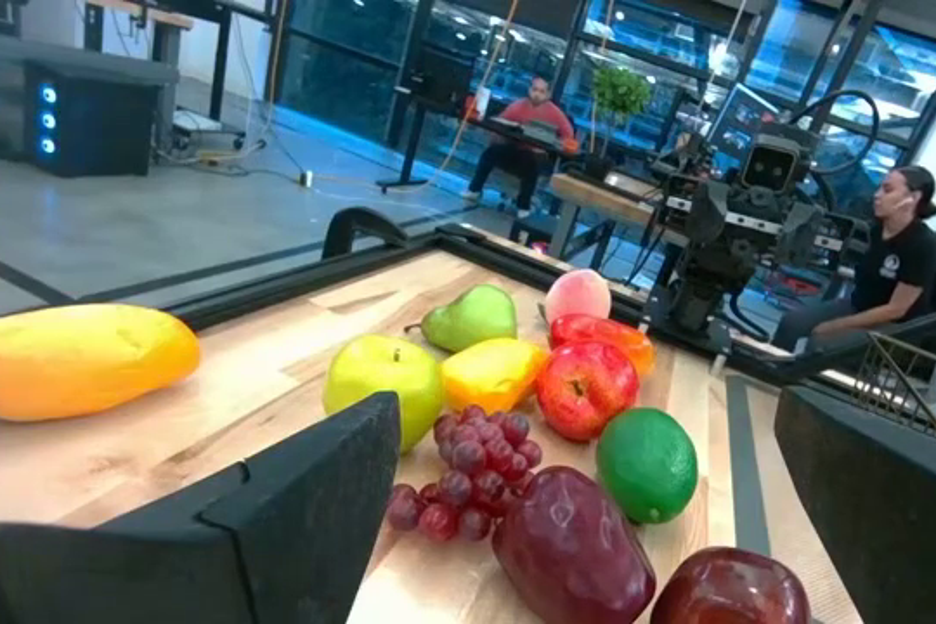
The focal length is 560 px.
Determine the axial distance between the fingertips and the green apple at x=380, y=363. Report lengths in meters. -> Around 0.225 meters
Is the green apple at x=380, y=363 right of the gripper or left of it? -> Left
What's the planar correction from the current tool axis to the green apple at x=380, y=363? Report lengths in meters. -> 0.109 meters left, then 0.092 meters down
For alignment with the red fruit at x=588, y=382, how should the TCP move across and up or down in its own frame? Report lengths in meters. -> 0.028 meters right, then 0.139 meters down
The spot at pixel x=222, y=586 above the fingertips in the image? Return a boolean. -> False
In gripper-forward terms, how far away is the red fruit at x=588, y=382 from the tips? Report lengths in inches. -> Around 11.6 inches
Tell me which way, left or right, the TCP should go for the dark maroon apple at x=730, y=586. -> Right
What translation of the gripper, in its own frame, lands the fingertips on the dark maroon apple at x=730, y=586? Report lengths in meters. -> 0.078 meters right, then 0.148 meters down, then 0.102 meters forward
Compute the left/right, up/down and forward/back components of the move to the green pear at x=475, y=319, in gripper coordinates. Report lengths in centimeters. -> 6.7 centimeters left, then 11.8 centimeters down, then 37.6 centimeters forward
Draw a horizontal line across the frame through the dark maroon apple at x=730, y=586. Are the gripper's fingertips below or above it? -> Above
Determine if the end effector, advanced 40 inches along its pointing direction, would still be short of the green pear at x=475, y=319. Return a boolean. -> False
